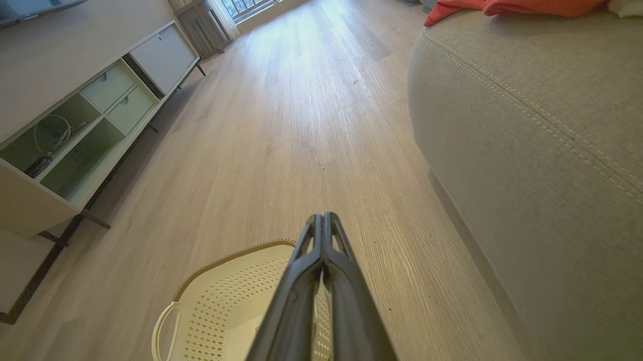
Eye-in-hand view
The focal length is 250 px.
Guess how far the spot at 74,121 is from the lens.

roughly 4.2 feet

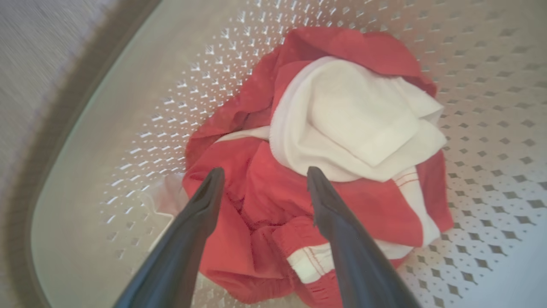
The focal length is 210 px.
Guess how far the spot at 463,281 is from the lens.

roughly 0.4 feet

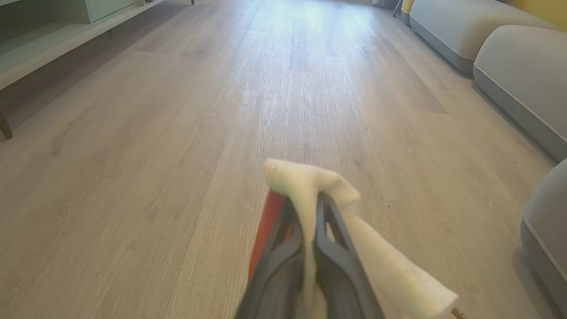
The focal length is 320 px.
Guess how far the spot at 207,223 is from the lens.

roughly 2.5 feet

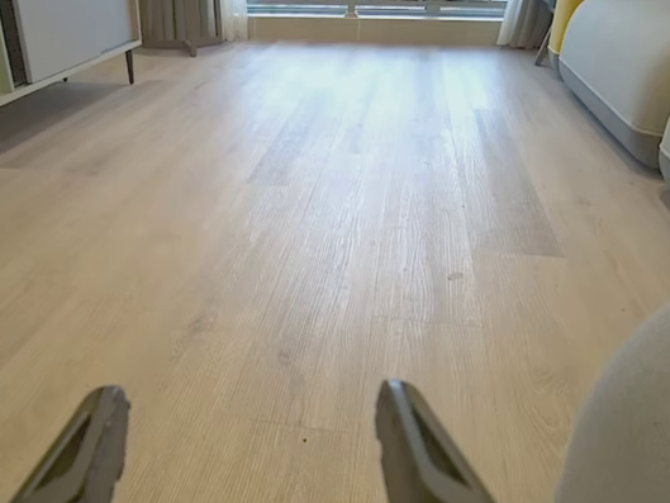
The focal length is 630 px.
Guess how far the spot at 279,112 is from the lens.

roughly 7.7 feet

